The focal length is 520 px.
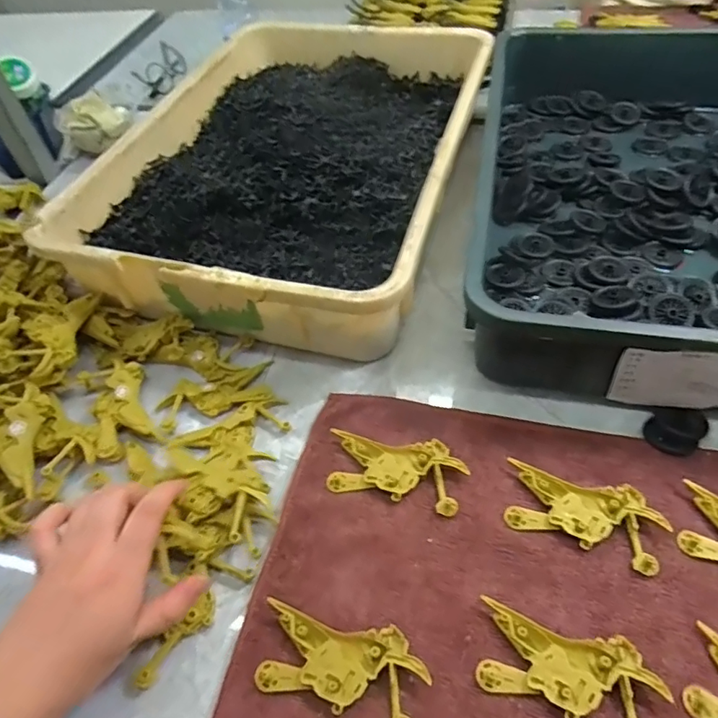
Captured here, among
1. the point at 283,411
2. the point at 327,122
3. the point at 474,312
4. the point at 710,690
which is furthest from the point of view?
the point at 327,122

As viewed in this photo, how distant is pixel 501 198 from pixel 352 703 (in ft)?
1.638

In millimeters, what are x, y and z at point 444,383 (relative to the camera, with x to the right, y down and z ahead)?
(76, 22, 457)

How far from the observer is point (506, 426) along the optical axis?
0.409 meters

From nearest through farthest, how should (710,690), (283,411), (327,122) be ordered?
(710,690) < (283,411) < (327,122)

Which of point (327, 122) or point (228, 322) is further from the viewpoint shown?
point (327, 122)

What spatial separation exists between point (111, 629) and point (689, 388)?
0.419 metres

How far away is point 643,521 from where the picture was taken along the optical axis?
357 mm

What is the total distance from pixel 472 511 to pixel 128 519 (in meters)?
0.231

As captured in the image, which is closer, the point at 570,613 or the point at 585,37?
the point at 570,613

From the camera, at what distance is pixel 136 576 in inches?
12.22

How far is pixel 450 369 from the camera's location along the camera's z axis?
469 mm

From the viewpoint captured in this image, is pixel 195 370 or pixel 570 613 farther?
pixel 195 370

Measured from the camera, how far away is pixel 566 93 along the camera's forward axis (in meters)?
0.693

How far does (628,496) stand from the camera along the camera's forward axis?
36.1cm

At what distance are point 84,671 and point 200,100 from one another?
24.58 inches

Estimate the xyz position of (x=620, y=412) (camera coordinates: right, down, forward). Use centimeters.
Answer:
(21.3, 4.4, 42.3)

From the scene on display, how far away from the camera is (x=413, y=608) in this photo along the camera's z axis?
0.338 metres

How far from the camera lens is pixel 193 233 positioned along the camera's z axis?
550 mm

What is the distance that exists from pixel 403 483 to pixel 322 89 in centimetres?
54.6

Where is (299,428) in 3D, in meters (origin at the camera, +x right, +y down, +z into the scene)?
(-0.050, 0.058, 0.436)

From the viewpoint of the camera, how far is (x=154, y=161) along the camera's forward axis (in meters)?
0.589

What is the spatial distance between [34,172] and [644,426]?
79.6 centimetres
